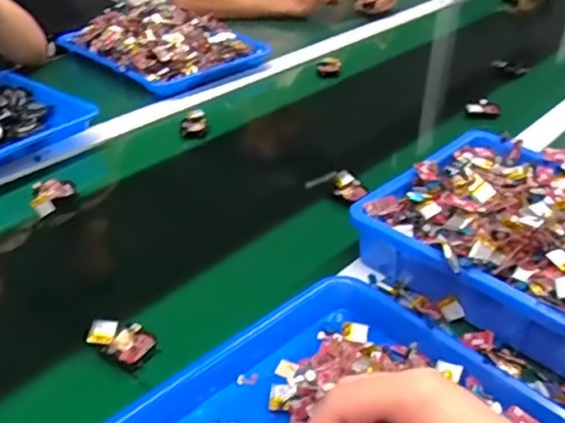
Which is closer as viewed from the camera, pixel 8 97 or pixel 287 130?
pixel 8 97

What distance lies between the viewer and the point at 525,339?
49.5 centimetres

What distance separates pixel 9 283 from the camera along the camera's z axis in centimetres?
144.0

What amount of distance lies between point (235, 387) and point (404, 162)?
115.1 centimetres

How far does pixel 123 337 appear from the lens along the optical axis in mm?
511

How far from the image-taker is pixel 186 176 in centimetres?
167.6

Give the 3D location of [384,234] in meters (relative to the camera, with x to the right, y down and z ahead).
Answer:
(0.092, 0.021, 0.548)

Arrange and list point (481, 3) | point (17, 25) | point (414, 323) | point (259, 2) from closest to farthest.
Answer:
1. point (414, 323)
2. point (17, 25)
3. point (259, 2)
4. point (481, 3)

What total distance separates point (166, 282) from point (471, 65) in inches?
38.89

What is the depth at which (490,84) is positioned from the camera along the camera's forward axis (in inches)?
58.69

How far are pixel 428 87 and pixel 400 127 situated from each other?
115 mm

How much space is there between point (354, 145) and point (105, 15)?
731 mm

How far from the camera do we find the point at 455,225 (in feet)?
1.775

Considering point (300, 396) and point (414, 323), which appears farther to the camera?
point (414, 323)

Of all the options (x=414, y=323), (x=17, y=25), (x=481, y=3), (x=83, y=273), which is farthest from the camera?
(x=83, y=273)

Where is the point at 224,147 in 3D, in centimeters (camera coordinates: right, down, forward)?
(-15.6, -17.4, 163.8)

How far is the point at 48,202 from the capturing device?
2.182 ft

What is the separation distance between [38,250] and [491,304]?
122.7cm

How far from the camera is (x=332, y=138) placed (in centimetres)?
153.5

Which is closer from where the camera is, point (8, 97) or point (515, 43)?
point (8, 97)

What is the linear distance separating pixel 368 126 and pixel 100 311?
828 mm

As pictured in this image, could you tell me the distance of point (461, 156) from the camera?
2.154 feet

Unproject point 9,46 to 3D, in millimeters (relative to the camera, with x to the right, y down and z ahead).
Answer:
(-406, -246, 906)
